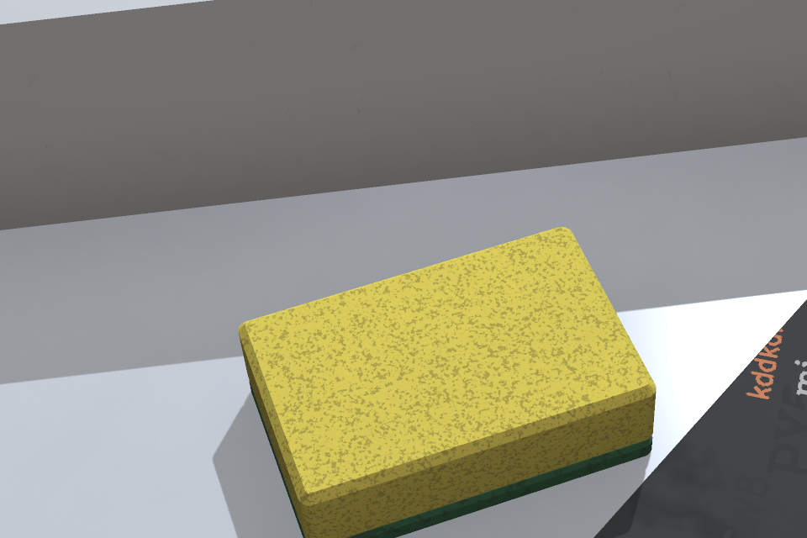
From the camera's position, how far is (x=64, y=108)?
0.470 m

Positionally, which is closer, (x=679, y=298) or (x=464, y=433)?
(x=464, y=433)

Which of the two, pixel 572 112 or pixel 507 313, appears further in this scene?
pixel 572 112

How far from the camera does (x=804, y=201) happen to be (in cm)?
49.1

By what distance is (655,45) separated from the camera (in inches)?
18.65

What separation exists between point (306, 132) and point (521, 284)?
8.2cm

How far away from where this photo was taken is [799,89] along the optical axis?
491 mm

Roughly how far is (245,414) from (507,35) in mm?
120

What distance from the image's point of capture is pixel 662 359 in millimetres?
459

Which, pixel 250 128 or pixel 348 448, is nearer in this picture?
pixel 348 448

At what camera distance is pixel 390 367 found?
1.404ft

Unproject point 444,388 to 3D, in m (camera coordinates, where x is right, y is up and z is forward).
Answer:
(0.010, -0.029, 0.423)

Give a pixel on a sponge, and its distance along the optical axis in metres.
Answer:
(448, 389), 0.422 metres

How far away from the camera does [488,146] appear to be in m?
0.497

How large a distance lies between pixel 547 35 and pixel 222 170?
0.098 meters

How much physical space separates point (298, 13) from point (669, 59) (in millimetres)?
102

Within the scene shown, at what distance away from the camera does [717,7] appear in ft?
1.527

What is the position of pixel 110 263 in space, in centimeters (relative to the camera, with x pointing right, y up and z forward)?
(-8.1, 0.2, 49.2)
